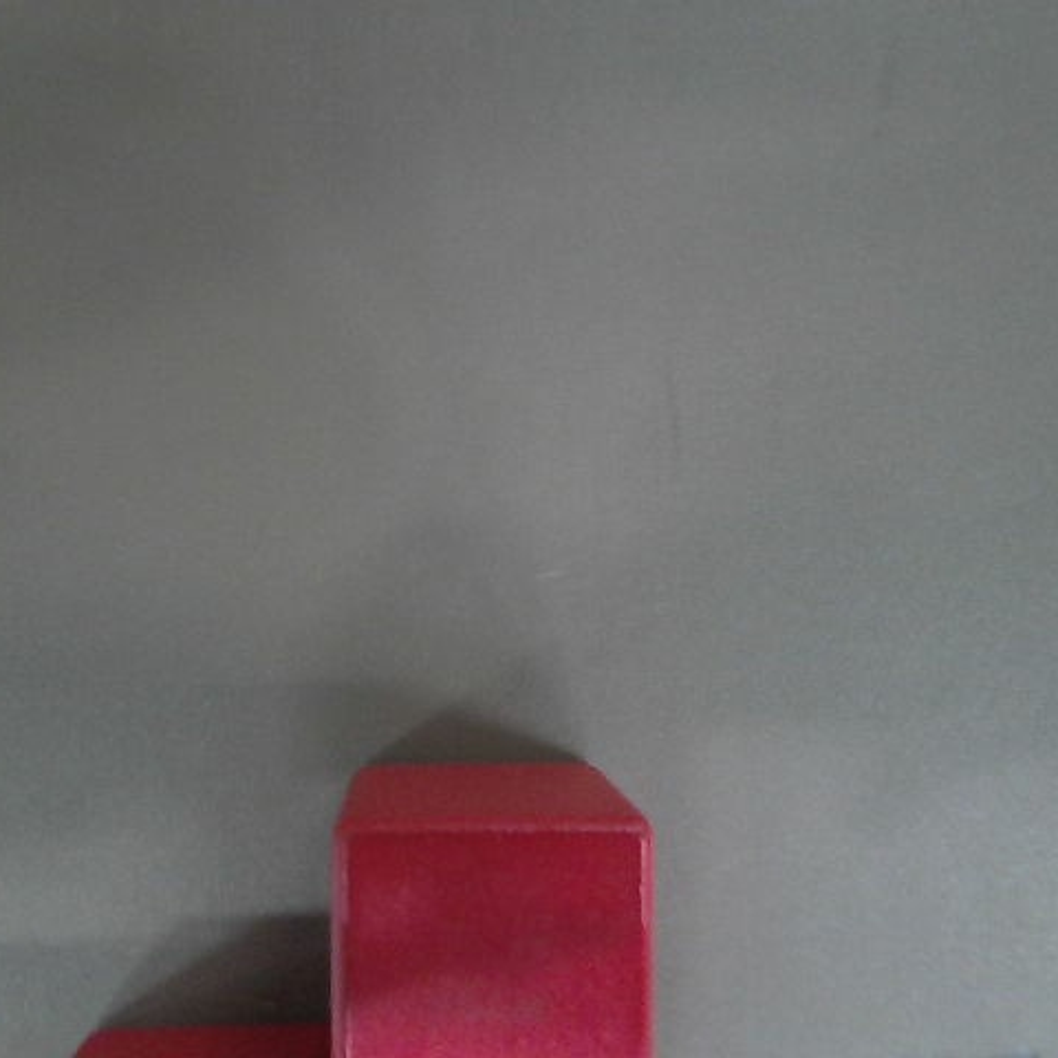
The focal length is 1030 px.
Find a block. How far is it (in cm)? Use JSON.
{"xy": [492, 882], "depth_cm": 15.7}
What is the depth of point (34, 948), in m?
0.203
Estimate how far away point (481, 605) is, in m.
0.209
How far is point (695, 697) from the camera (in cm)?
21.1
